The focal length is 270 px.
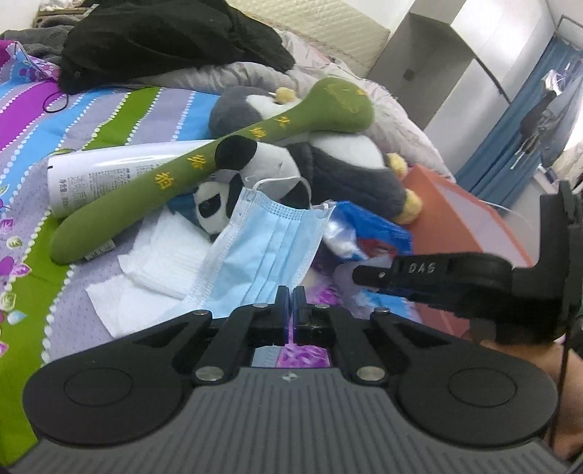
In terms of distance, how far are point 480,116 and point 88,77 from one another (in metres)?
2.48

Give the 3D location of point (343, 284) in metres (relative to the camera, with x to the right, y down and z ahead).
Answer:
(0.054, 0.057, 0.276)

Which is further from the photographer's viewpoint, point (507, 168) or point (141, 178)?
point (507, 168)

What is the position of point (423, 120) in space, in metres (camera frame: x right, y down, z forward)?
(1.002, -0.825, 1.777)

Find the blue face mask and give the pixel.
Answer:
[265,248]

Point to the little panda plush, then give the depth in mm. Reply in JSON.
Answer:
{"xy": [241, 182], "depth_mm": 222}

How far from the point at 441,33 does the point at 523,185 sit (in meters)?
1.39

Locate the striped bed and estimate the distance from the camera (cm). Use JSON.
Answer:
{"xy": [92, 116], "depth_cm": 28.4}

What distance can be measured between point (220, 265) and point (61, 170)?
0.552 feet

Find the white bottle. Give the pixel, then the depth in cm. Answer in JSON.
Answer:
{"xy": [120, 171], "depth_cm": 20.8}

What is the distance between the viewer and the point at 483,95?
1.57 metres

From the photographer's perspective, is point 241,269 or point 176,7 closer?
point 241,269

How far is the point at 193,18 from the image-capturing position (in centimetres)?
35.4

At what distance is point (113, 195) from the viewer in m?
0.19

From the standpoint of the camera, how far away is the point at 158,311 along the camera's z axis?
0.18 metres

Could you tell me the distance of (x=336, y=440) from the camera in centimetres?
3.9

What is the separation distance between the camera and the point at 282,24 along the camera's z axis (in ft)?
4.58

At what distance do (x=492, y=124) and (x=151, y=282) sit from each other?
266.5 cm

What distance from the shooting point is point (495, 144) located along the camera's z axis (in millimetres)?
1849

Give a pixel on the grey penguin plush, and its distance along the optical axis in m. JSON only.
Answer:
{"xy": [341, 167], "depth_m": 0.331}

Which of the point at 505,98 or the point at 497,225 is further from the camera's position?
the point at 505,98

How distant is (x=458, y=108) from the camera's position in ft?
5.41

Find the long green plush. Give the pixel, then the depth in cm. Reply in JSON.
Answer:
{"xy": [204, 171], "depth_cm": 24.2}
